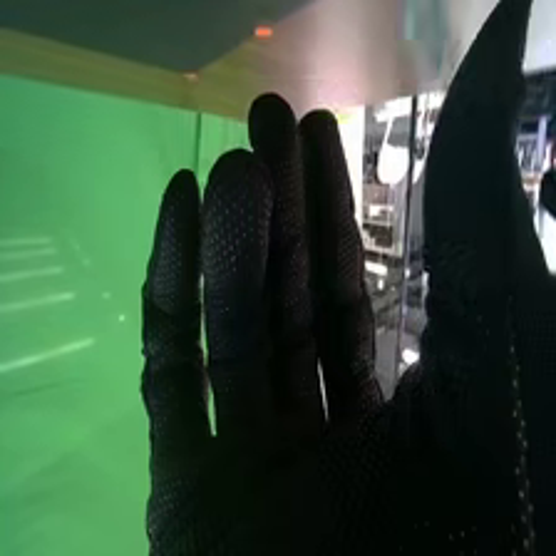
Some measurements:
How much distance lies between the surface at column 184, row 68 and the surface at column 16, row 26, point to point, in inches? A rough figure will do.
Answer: 5
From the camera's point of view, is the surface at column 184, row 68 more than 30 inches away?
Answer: no
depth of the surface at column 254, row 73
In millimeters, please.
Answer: 308
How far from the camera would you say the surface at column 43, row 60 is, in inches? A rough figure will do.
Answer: 10
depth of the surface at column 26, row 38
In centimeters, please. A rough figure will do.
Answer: 21
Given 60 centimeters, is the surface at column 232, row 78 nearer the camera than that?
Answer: yes
